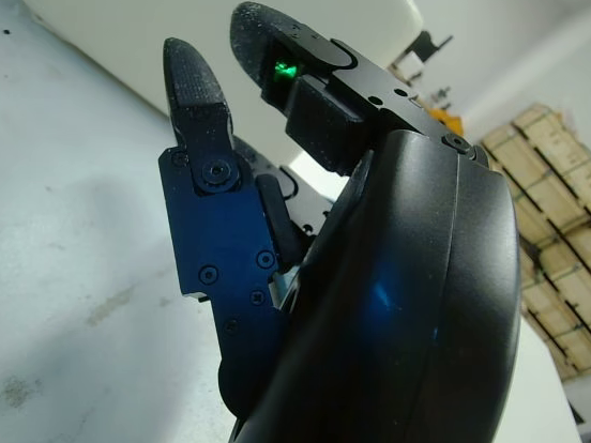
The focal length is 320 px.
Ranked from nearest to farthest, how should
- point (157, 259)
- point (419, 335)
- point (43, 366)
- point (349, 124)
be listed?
point (419, 335) < point (349, 124) < point (43, 366) < point (157, 259)

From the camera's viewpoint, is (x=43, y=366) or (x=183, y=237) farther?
(x=43, y=366)

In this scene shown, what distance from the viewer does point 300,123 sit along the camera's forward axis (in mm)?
97

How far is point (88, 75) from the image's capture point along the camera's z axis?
0.730ft

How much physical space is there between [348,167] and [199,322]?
5.20 inches

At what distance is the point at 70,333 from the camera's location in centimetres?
13.7

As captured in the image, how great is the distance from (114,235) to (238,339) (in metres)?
0.137

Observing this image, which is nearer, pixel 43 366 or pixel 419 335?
pixel 419 335

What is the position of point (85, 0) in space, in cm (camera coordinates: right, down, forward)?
(-13.6, -14.3, 19.6)

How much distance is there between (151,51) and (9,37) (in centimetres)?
8.8

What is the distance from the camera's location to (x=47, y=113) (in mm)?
185

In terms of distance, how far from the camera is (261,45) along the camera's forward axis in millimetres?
98

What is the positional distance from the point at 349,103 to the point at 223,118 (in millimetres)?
36

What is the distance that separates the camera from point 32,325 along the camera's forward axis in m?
0.129

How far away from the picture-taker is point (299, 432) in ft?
0.174

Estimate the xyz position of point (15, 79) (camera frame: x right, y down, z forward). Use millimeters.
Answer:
(-168, -85, 182)

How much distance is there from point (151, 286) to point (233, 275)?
12.2cm

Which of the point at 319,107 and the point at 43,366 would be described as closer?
the point at 319,107

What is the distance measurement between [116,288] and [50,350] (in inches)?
1.47

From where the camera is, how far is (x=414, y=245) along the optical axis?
5.8 cm

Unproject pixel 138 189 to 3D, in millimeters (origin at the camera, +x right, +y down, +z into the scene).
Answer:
(-99, -20, 200)

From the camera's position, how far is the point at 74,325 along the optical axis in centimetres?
13.9

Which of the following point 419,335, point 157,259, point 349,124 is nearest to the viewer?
point 419,335
